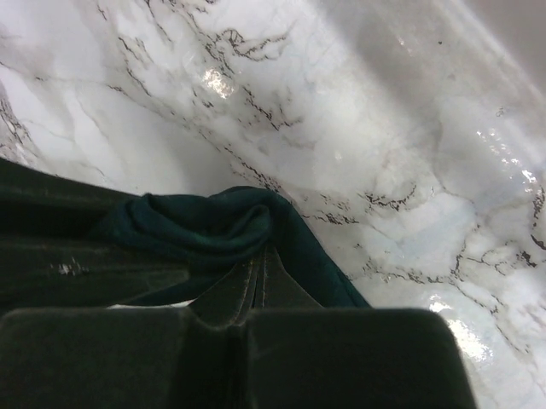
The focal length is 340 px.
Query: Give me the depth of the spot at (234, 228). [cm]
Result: Around 13.3 centimetres.
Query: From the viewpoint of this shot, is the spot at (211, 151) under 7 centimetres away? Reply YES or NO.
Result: NO.
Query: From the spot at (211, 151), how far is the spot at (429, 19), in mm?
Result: Approximately 99 millimetres.
